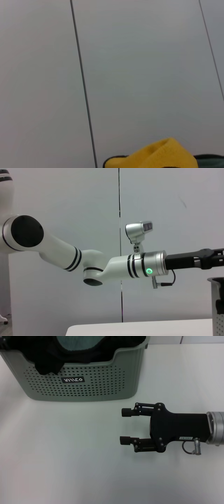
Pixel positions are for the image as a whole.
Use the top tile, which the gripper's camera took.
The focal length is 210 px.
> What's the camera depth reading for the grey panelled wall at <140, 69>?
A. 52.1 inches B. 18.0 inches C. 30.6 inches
B.
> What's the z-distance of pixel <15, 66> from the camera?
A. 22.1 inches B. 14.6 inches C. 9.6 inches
B.
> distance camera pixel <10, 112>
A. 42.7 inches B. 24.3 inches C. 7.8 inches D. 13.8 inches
D.
